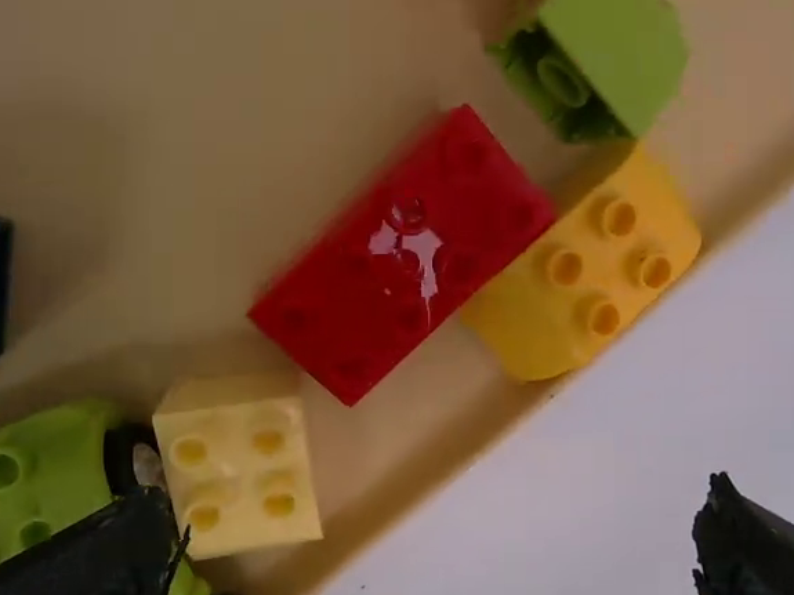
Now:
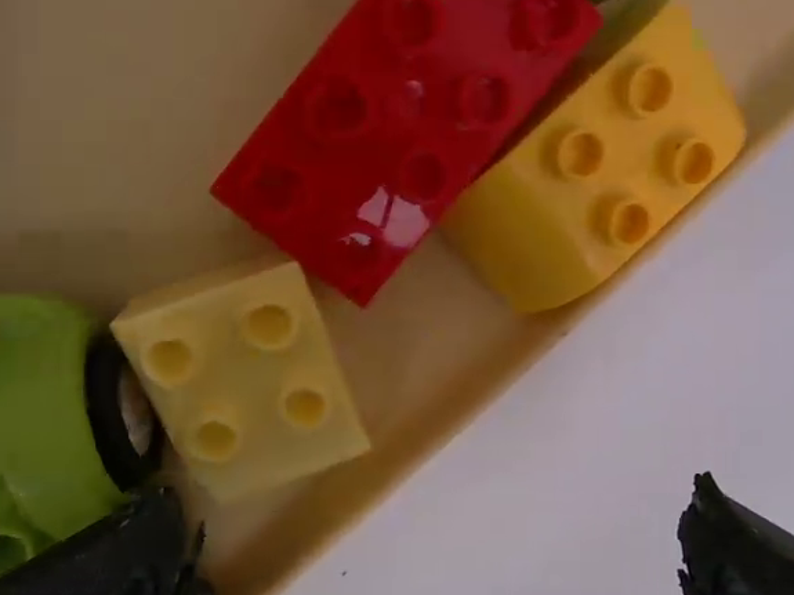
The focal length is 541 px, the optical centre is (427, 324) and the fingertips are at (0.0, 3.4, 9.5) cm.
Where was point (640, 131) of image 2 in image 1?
[611, 250]
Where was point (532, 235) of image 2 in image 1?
[527, 325]
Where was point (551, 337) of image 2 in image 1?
[540, 400]
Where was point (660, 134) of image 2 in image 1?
[628, 251]
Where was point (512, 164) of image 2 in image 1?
[512, 273]
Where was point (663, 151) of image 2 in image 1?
[630, 264]
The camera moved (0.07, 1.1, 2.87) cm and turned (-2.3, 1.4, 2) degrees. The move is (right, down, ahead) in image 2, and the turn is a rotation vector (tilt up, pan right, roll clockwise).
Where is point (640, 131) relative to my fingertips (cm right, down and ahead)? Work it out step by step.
In image 1: (611, 250)
Lens distortion: small
Without the rotation = (611, 250) rotated by (2.3, -1.4, -2) degrees = (594, 222)
Parallax in y = 222 − 131 = 91 px
Pixels from centre = 222 − 324 = -102 px
Depth = (focal length × move down − pixels from centre × move ahead) ÷ parallax = (541 × 1.1 − (-102) × 2.87) ÷ 91 = (595.1 − (-292.74)) ÷ 91 = 887.84 ÷ 91 = 9.8 cm
Right of the camera = (x − centre x) × depth ÷ focal length = (640 − 427) × 9.8 ÷ 541 = 3.9 cm
Down from the camera = (y − centre y) × depth ÷ focal length = (131 − 324) × 9.8 ÷ 541 = -3.5 cm
Offset = (right, down, depth) − fingertips = (3.9, -3.5, 9.8) − (0.0, 3.4, 9.5) = (3.9, -6.9, 0.3) cm
Between the fingers? no
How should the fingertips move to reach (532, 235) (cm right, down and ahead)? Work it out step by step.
In image 1: (527, 325)
Lens distortion: small
Without the rotation = (527, 325) rotated by (2.3, -1.4, -2) degrees = (513, 300)
Parallax in y = 300 − 235 = 65 px
Pixels from centre = 300 − 324 = -24 px
Depth = (focal length × move down − pixels from centre × move ahead) ÷ parallax = (541 × 1.1 − (-24) × 2.87) ÷ 65 = (595.1 − (-68.88)) ÷ 65 = 663.98 ÷ 65 = 10.2 cm
Right of the camera = (x − centre x) × depth ÷ focal length = (532 − 427) × 10.2 ÷ 541 = 2.0 cm
Down from the camera = (y − centre y) × depth ÷ focal length = (235 − 324) × 10.2 ÷ 541 = -1.7 cm
Offset = (right, down, depth) − fingertips = (2.0, -1.7, 10.2) − (0.0, 3.4, 9.5) = (2.0, -5.1, 0.7) cm
Between the fingers? no
